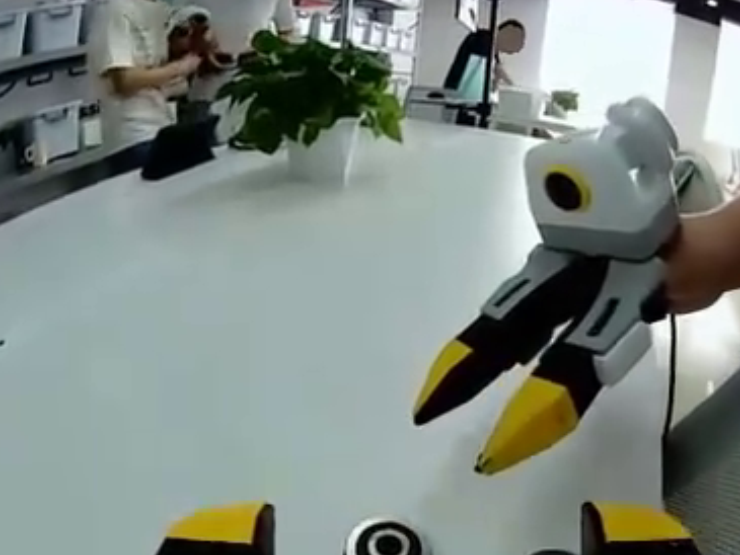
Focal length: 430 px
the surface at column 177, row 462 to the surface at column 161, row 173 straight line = 0.86 meters
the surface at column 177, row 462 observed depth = 0.24 meters
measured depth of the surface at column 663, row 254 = 0.20 meters
